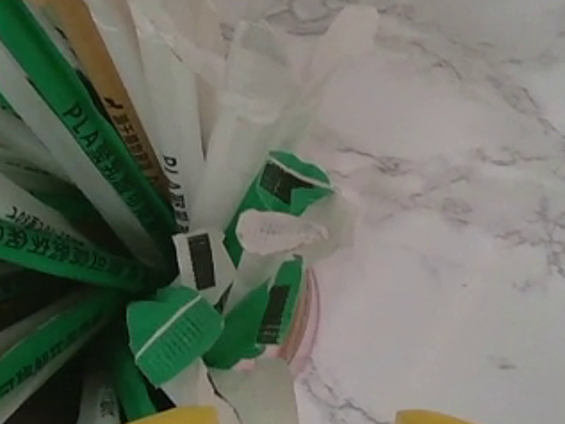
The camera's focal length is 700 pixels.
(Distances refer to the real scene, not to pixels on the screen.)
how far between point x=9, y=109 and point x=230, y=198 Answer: roughly 7.5 centimeters
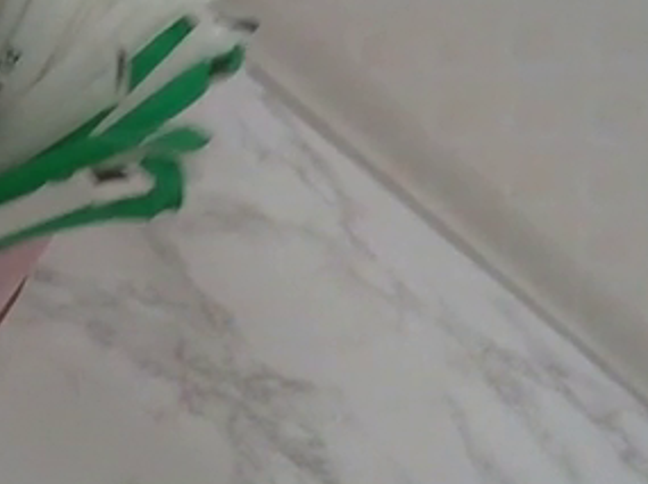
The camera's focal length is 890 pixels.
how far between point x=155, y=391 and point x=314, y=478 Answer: roughly 8.8 centimeters
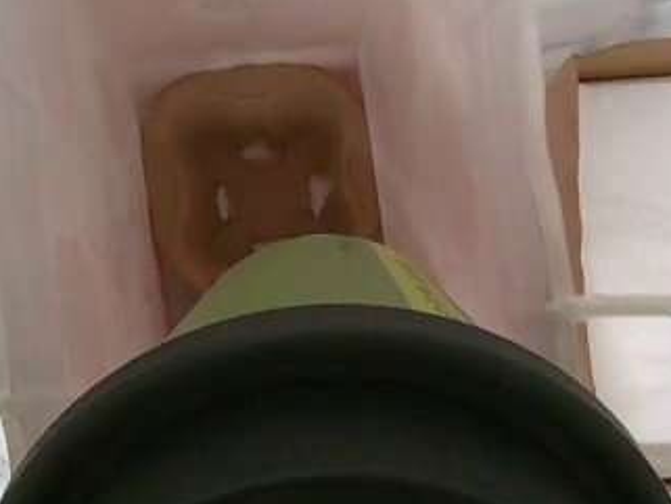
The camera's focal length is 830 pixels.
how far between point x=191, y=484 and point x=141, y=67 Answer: roughly 31.8 centimeters
